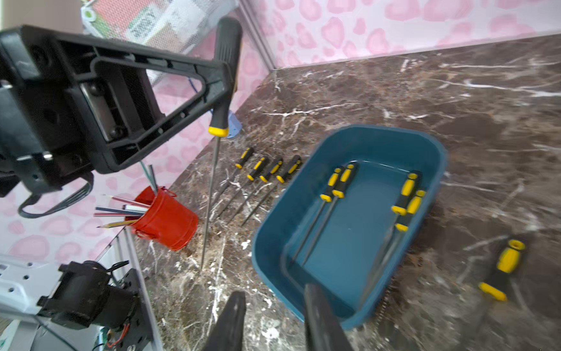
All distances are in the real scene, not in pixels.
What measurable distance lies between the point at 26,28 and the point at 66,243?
74.0cm

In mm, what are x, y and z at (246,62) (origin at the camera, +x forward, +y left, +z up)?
(792, 128, 385)

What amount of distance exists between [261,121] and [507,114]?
485 millimetres

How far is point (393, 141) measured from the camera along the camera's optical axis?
30.8 cm

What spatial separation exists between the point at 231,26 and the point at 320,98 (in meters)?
0.449

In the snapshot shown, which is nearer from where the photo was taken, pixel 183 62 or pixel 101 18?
pixel 183 62

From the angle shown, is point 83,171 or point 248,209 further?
point 248,209

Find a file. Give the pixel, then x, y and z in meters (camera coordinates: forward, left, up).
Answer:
(227, 47), at (0.129, 0.032, 0.072)

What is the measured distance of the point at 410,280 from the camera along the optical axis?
248 millimetres

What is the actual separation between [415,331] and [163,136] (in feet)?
0.919

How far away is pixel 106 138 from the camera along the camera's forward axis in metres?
0.112

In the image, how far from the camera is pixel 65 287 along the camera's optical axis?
0.322 m

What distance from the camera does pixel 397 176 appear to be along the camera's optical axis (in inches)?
12.77

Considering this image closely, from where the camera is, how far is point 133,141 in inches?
4.58

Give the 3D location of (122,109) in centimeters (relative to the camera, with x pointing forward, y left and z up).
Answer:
(11.6, 8.9, 3.4)

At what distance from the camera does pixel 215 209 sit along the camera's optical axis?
491 millimetres

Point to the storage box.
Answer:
(435, 174)

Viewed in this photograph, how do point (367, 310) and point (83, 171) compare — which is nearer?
point (83, 171)

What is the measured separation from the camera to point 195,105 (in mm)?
123
